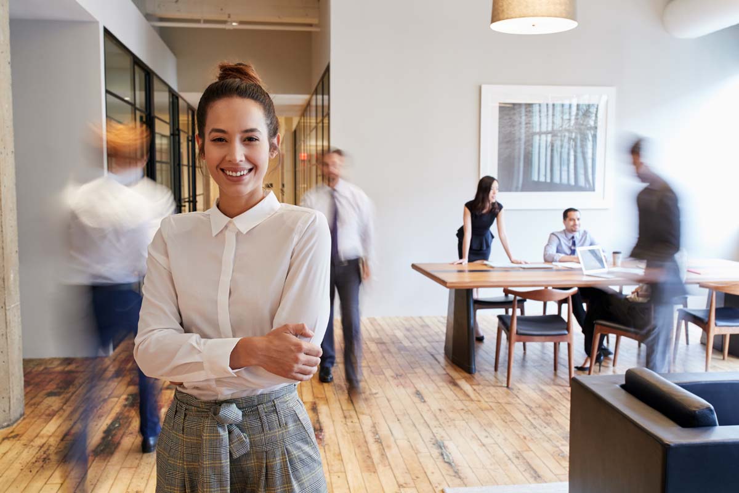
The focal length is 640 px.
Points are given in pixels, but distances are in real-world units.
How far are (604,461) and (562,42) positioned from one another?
6.20 m

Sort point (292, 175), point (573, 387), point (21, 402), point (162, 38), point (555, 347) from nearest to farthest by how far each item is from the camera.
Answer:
point (573, 387) < point (21, 402) < point (555, 347) < point (162, 38) < point (292, 175)

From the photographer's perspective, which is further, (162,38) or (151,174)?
(162,38)

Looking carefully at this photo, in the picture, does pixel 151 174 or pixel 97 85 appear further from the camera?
pixel 151 174

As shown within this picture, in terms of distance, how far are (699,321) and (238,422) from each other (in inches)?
192

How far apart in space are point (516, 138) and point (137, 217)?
5188mm

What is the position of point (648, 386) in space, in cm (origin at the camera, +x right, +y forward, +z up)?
(102, 235, -51)

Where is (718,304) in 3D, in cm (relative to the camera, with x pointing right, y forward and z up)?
(336, 618, -55)

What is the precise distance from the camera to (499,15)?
4.18 metres

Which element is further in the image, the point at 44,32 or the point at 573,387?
the point at 44,32

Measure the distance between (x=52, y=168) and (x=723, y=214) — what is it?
7.41 metres

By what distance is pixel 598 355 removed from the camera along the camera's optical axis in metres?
5.32

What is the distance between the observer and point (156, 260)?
1247 mm

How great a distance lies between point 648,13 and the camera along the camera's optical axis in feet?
25.0

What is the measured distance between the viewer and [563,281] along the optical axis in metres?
4.79

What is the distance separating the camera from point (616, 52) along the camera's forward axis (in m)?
7.59

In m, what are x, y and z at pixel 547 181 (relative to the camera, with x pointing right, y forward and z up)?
(2.09, 7.53, 0.76)

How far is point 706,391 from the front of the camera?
255cm

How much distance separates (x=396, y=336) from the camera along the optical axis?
6480 mm

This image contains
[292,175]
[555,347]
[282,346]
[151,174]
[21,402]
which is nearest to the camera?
[282,346]

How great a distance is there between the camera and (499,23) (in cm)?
436

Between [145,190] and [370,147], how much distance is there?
4.22 metres

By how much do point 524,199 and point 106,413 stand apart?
513cm
